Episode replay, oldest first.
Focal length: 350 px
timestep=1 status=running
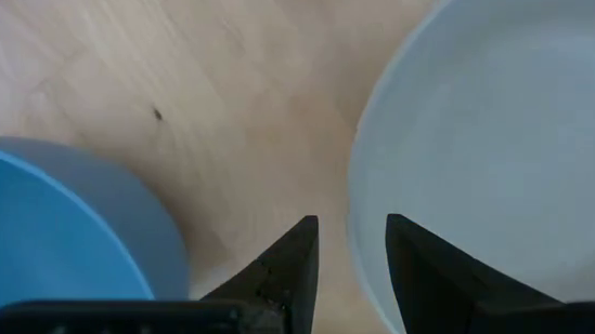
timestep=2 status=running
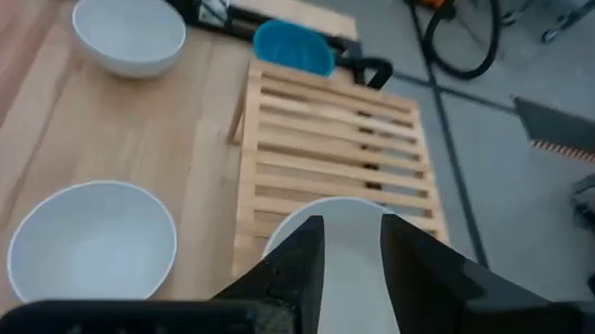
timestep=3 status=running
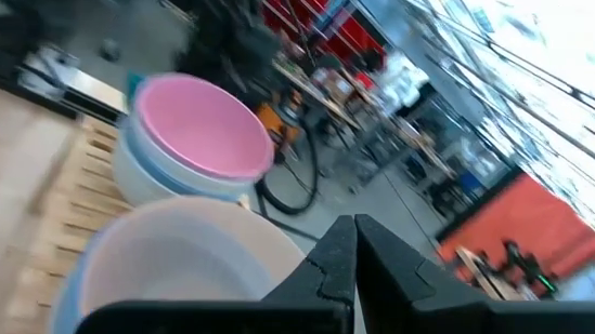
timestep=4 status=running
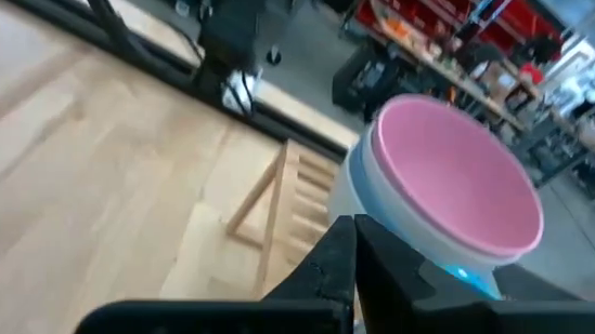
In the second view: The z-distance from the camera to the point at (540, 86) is 283 cm.
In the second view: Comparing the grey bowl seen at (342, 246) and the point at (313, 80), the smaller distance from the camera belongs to the grey bowl seen at (342, 246).
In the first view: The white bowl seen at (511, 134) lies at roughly 15 cm from the camera.
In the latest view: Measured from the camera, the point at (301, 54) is 316 cm away.
